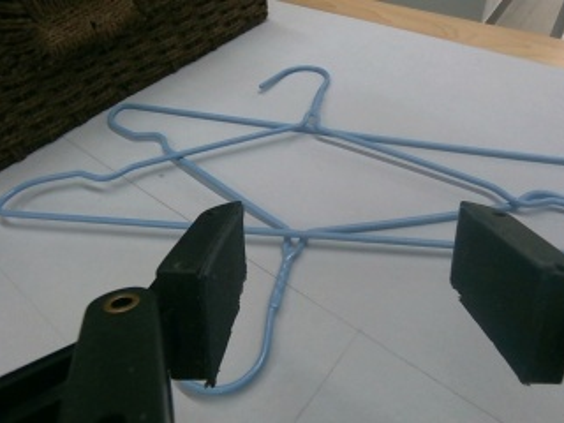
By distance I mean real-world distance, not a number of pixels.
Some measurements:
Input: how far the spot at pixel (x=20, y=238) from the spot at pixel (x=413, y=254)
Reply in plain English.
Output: The straight-line distance between the spot at pixel (x=20, y=238) and the spot at pixel (x=413, y=254) is 246 mm.
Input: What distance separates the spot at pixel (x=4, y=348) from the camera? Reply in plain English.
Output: The depth of the spot at pixel (x=4, y=348) is 210 mm.
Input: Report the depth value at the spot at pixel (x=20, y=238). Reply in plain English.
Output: The camera's distance to the spot at pixel (x=20, y=238) comes out to 259 mm.
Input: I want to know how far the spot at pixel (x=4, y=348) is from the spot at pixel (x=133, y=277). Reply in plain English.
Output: The actual distance between the spot at pixel (x=4, y=348) and the spot at pixel (x=133, y=277) is close to 69 mm.
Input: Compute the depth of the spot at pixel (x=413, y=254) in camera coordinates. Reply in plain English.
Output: Judging by eye, the spot at pixel (x=413, y=254) is 212 mm from the camera.
